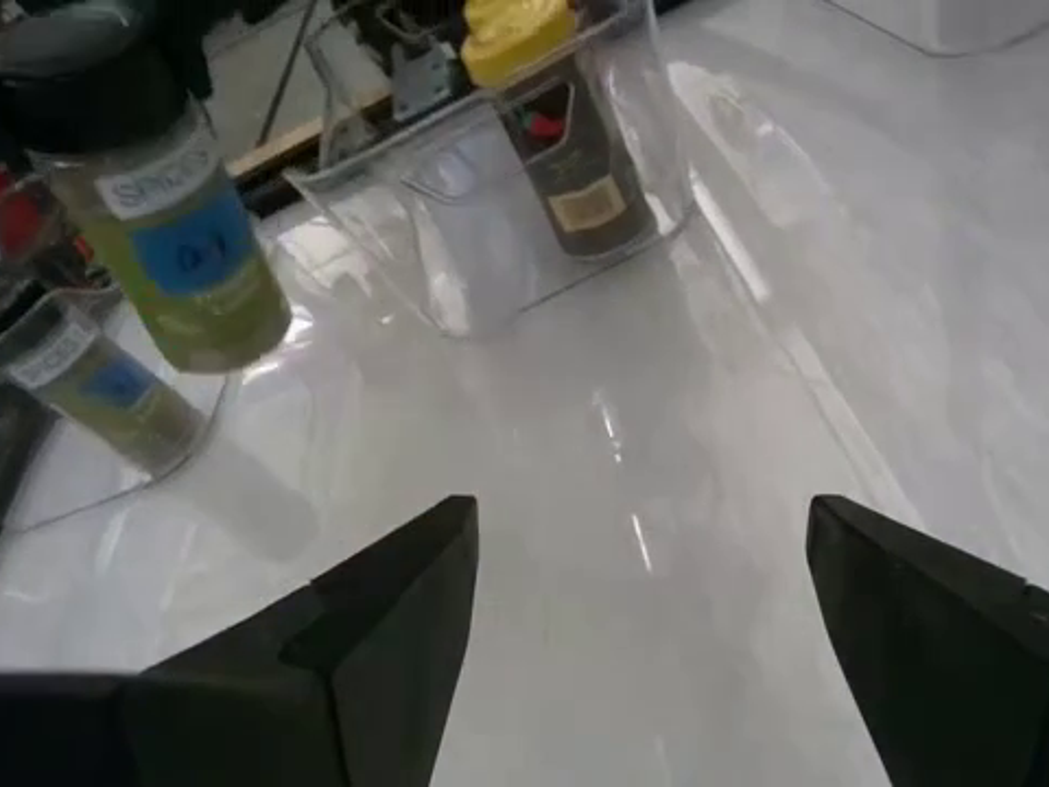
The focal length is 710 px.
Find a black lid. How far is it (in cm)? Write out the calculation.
Pixel: (97, 95)
Endpoints: (7, 121), (154, 43)
Apparent size = √((154 - 7)² + (121 - 43)²) = 166 px
Actual size ≈ 4.0 cm
Depth = focal length · actual size / apparent size = 710 · 4.0 / 166 = 17.1 cm
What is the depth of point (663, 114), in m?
0.32
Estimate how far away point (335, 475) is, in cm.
32.8
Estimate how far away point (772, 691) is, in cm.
18.9
